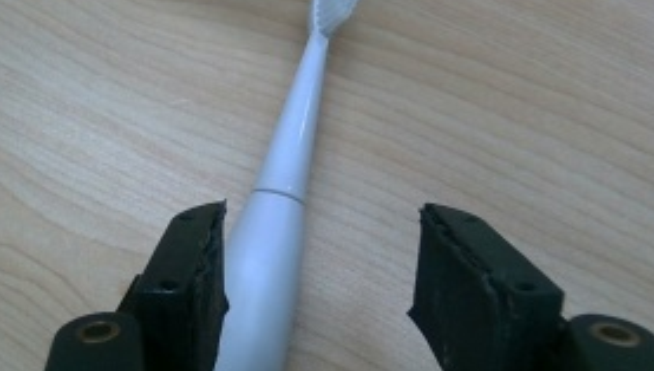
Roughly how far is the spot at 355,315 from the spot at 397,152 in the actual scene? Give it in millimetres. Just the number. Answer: 54
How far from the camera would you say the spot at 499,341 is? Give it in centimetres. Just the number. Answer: 7.3
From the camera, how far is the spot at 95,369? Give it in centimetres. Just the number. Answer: 5.8
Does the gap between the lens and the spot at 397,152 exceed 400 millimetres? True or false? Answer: false
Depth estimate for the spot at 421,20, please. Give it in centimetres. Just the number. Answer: 18.7
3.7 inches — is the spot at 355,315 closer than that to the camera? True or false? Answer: false
